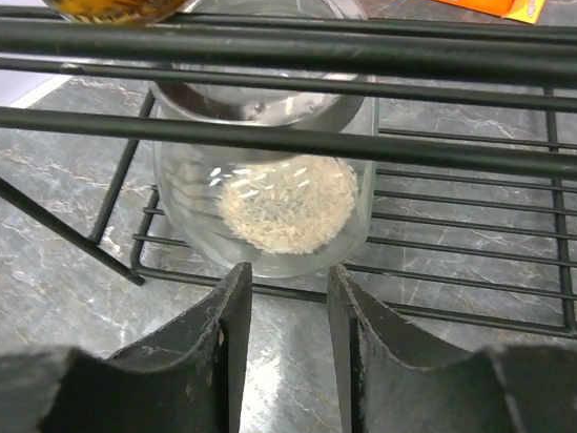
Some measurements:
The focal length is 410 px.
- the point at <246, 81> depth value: 9.0 cm
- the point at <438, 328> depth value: 19.7 cm
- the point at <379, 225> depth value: 22.3 cm
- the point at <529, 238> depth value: 20.9 cm
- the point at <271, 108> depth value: 9.9 cm
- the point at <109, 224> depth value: 24.3 cm
